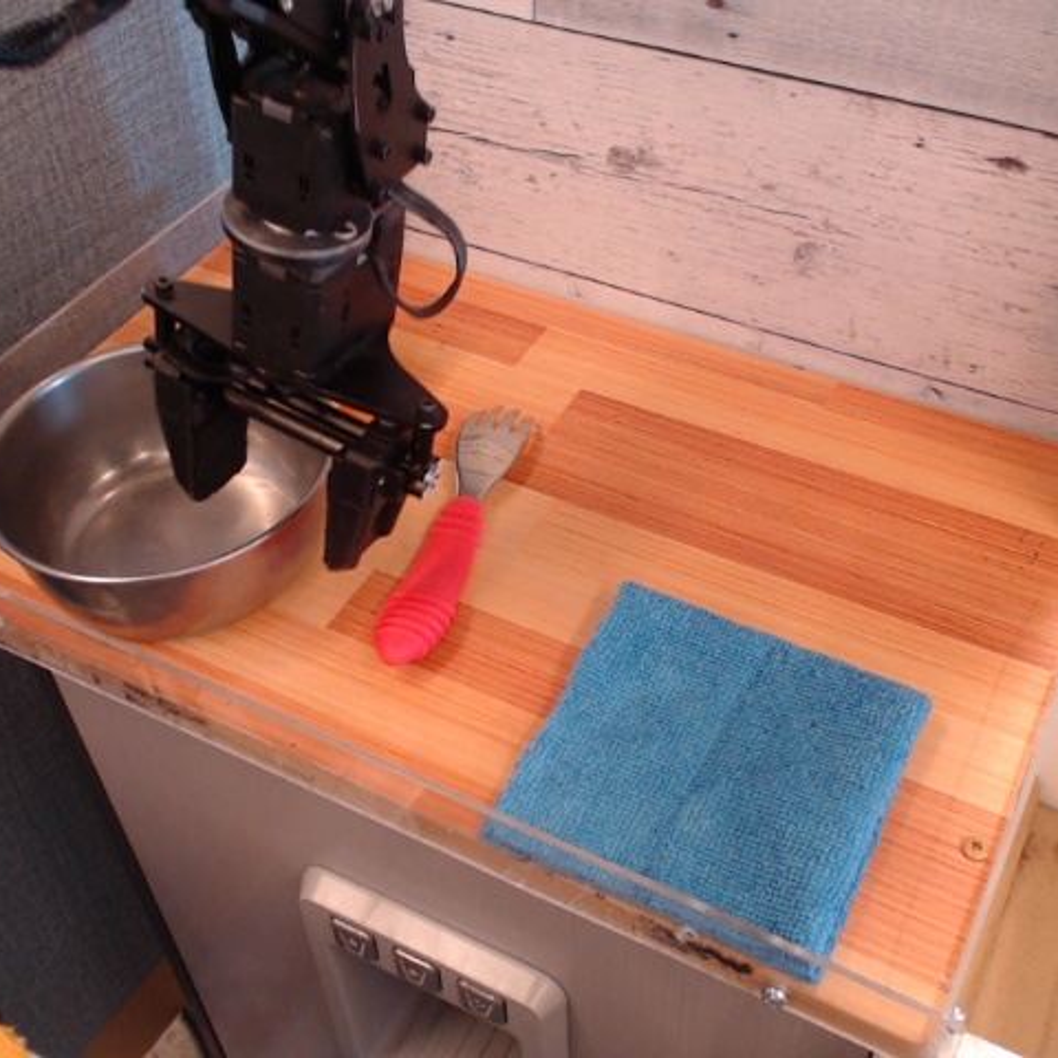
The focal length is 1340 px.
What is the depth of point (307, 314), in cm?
36.3
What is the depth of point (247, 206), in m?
0.35
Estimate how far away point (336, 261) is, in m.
0.35
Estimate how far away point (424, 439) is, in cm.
38.2
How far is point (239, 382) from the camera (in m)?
0.40
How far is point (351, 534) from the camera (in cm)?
40.1
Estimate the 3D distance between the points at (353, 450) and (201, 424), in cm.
6.0
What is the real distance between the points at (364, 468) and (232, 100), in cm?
10.4
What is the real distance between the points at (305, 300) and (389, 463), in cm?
5.4
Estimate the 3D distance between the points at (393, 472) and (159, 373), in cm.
7.7
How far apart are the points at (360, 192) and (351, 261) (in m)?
0.03
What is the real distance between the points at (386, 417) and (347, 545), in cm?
4.9
